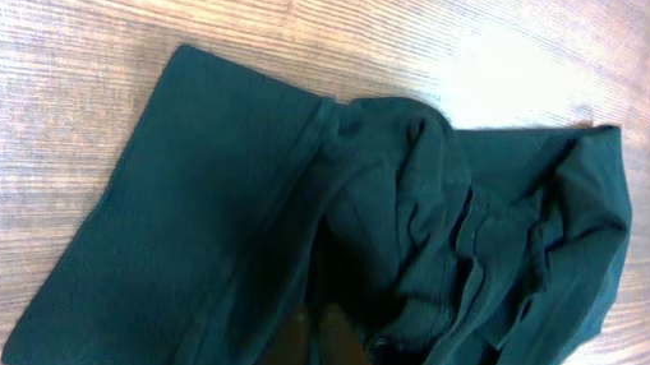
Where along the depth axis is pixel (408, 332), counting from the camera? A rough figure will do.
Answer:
Around 0.18 meters.
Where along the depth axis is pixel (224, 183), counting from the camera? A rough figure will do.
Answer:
Around 0.18 meters.
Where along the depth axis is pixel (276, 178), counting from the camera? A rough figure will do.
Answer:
Around 0.19 meters.
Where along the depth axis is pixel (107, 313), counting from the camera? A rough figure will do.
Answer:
Around 0.17 meters.
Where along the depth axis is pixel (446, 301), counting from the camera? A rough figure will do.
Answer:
Around 0.20 meters.
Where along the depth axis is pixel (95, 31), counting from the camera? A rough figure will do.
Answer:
Around 0.15 meters.
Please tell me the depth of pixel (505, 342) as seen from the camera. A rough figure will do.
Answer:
Around 0.27 meters.
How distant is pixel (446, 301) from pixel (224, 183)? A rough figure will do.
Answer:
Around 0.12 meters.
